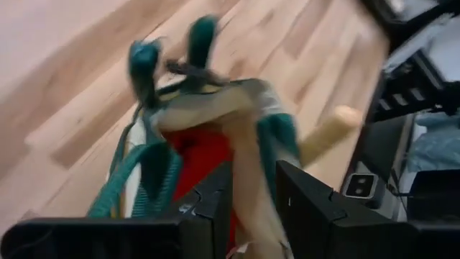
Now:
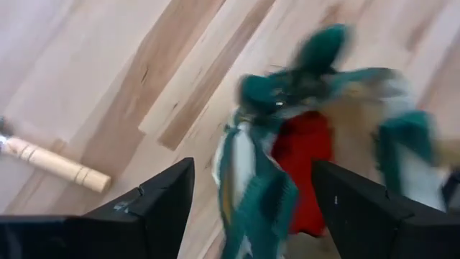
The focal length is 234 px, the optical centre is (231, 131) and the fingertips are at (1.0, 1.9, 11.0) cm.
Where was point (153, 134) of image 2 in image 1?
[46, 147]
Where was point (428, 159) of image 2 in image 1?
[294, 151]
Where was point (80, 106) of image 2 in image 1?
out of view
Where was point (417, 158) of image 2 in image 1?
[284, 148]
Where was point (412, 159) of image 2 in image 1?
[281, 149]
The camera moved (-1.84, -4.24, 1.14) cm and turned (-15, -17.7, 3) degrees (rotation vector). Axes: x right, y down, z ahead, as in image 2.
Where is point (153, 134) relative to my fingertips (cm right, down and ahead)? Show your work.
Match in image 1: (46, 147)
Lens distortion: small
Corrected for the turn = (46, 147) rotated by (15, 17.7, -3) degrees = (141, 94)
Shift in y = 94 - 134 = -40 px
Pixels from centre = 94 - 131 = -37 px
Depth = (focal length * move down - pixels from centre * move ahead) / shift = (234 * (-4.24) - (-37) * 1.14) / (-40) = (-992.16 - (-42.18)) / (-40) = -949.98 / (-40) = 23.7 cm
Right of the camera = (x - centre x) * depth / focal length = (153 - 231) * 23.7 / 234 = -7.9 cm
Down from the camera = (y - centre y) * depth / focal length = (134 - 131) * 23.7 / 234 = 0.3 cm
Offset = (right, down, depth) - fingertips = (-7.9, 0.3, 23.7) - (1.0, 1.9, 11.0) = (-8.9, -1.6, 12.7) cm
Between the fingers? no
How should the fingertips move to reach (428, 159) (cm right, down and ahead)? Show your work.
Match in image 1: (294, 151)
Lens distortion: small
Corrected for the turn = (294, 151) rotated by (15, 17.7, -3) degrees = (383, 81)
Shift in y = 81 - 159 = -78 px
Pixels from centre = 81 - 131 = -50 px
Depth = (focal length * move down - pixels from centre * move ahead) / shift = (234 * (-4.24) - (-50) * 1.14) / (-78) = (-992.16 - (-57)) / (-78) = -935.16 / (-78) = 12.0 cm
Right of the camera ~ 10.3 cm
Down from the camera ~ 1.4 cm
Offset = (right, down, depth) - fingertips = (10.3, 1.4, 12.0) - (1.0, 1.9, 11.0) = (9.3, -0.5, 1.0) cm
Between the fingers? no
